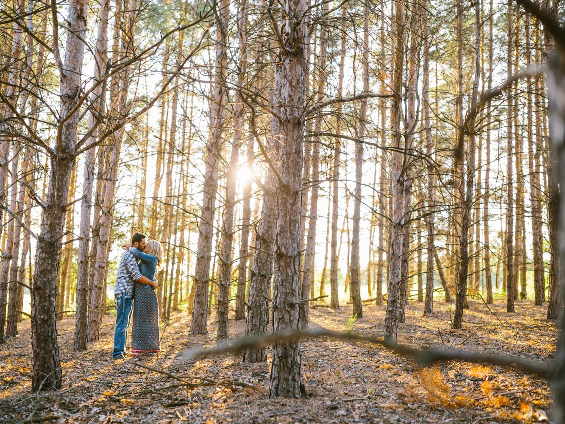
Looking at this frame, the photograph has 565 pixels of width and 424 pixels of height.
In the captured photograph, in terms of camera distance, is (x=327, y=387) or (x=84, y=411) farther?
(x=327, y=387)

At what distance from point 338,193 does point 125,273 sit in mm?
10237

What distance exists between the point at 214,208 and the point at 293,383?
17.2ft

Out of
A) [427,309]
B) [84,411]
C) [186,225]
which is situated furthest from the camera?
[186,225]

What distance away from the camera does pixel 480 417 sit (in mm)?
3700

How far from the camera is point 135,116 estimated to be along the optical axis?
3677 mm

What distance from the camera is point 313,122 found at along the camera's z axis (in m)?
14.1

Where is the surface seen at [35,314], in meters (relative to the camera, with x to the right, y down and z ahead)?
(-2.64, 1.10, 3.95)

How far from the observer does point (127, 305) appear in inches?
252

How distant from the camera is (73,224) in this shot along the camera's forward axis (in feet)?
51.4

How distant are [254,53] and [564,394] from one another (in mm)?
8236

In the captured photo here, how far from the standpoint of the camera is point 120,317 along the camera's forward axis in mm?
6300

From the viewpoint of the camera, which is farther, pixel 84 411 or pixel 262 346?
pixel 262 346

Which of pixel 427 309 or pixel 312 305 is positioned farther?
pixel 312 305

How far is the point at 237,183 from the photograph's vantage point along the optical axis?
20.3ft

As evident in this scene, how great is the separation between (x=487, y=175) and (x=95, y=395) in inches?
695

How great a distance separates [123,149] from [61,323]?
278 inches

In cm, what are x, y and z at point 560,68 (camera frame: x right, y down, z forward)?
(68, -35, 93)

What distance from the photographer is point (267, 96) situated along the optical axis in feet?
27.6

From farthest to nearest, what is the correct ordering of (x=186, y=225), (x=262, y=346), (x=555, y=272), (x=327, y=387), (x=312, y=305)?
(x=312, y=305) > (x=186, y=225) > (x=555, y=272) > (x=262, y=346) > (x=327, y=387)

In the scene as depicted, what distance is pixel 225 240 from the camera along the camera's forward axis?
20.0 feet

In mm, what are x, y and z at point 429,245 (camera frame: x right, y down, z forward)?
(4587, 1051, 11748)

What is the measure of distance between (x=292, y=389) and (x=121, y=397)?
196 cm
